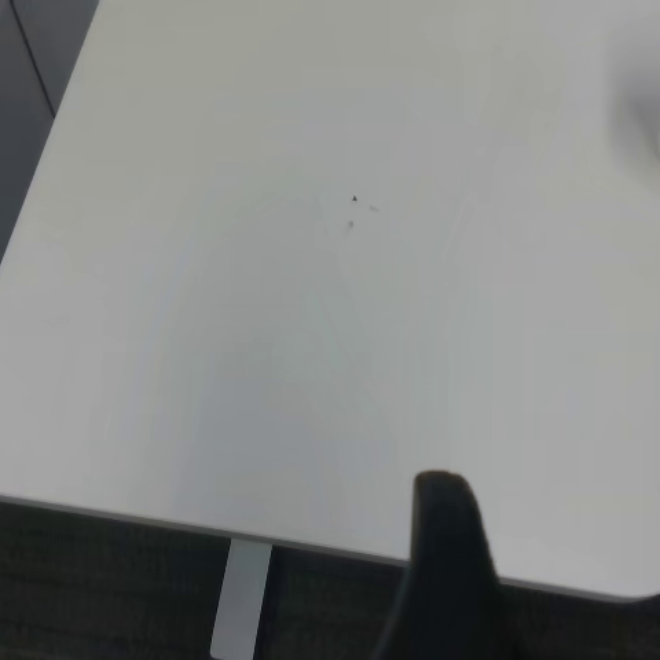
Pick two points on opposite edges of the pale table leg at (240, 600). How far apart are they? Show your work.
True size ~ 5.8 cm
Endpoints: (220, 597), (260, 604)
Apparent size = sqrt((260 - 220)**2 + (604 - 597)**2) = 41 px
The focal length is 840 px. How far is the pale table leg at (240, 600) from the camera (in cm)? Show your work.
Distance from the camera = focal length * true size / apparent size = 840 * 5.8 / 41 = 118.8 cm
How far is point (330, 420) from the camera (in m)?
0.50
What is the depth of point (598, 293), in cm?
53.8
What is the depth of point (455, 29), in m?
0.64
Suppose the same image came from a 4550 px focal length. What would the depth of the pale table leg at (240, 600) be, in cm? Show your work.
Distance from the camera = focal length * true size / apparent size = 4550 * 5.8 / 41 = 643.7 cm
